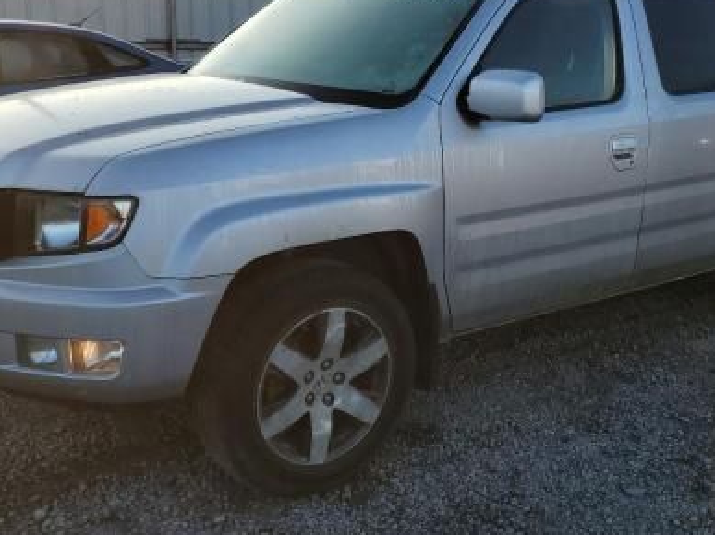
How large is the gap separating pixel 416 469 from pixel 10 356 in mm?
1398

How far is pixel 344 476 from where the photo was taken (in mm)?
3064

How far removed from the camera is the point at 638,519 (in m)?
2.91

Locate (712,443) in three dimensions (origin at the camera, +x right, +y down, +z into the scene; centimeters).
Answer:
(135, 67, 341)

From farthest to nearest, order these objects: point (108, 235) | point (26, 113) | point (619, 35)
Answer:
point (619, 35), point (26, 113), point (108, 235)

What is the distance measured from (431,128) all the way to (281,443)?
114cm

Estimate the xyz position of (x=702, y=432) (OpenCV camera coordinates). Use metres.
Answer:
(1.35, 0.64, 3.50)

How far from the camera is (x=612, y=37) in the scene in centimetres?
360

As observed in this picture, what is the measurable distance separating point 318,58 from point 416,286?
99cm

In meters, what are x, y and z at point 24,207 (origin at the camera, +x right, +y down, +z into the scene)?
(-0.94, -0.17, 2.62)

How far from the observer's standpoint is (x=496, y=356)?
168 inches

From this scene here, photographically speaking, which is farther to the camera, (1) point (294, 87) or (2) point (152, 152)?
(1) point (294, 87)

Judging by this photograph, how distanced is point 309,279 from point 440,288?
0.58 meters

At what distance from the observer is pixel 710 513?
293 centimetres

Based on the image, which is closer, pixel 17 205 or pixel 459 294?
pixel 17 205

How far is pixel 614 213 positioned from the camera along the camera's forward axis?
11.8 ft

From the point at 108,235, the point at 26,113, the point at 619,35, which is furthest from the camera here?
the point at 619,35

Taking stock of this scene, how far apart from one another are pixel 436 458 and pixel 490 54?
1475mm

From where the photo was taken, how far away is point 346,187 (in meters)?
2.84

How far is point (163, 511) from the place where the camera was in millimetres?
2960

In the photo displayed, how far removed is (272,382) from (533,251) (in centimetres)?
114

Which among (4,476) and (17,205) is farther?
(4,476)

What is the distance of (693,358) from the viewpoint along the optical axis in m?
4.26
